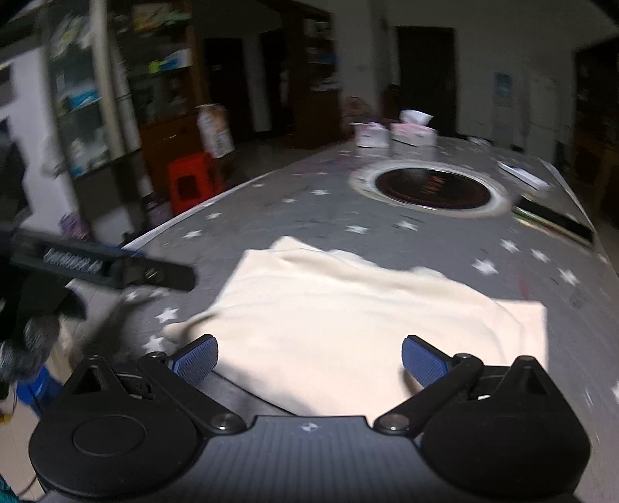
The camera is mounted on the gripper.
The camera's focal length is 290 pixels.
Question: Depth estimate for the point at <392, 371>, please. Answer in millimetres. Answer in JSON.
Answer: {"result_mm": 179}

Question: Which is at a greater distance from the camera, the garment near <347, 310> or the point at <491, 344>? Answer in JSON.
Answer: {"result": "garment near <347, 310>"}

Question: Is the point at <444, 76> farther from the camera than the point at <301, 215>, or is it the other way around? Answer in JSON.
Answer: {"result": "point at <444, 76>"}

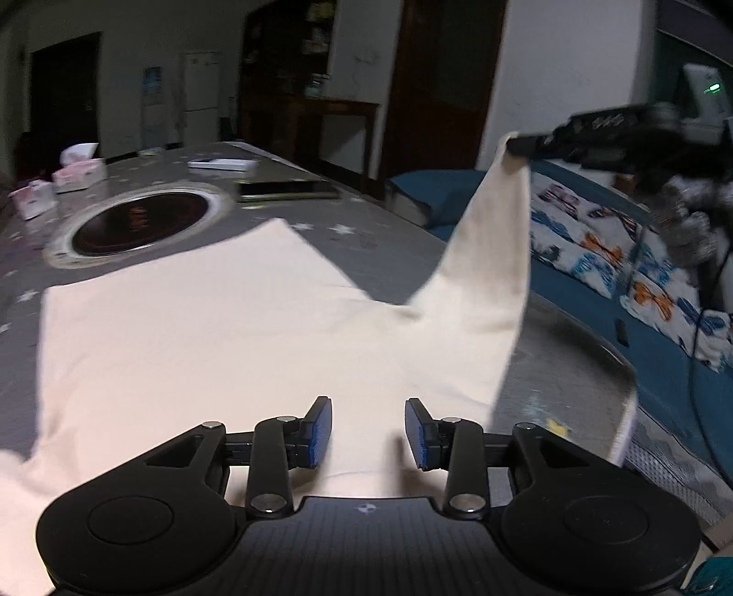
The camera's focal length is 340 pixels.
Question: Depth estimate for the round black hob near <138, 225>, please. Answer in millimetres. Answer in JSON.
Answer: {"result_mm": 390}

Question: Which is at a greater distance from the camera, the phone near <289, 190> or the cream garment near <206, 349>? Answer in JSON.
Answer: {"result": "phone"}

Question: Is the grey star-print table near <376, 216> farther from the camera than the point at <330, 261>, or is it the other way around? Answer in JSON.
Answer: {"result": "grey star-print table near <376, 216>"}

